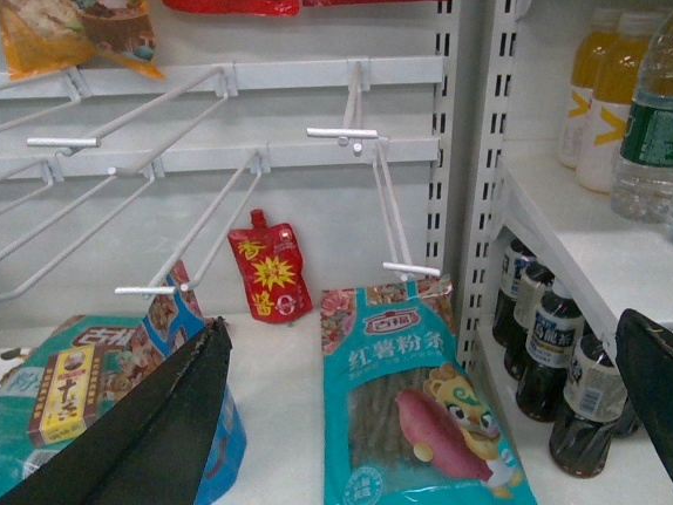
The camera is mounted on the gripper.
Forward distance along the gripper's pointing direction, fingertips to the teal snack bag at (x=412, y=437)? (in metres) 0.232 m.
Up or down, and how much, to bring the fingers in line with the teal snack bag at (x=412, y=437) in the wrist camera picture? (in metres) 0.350 m down.
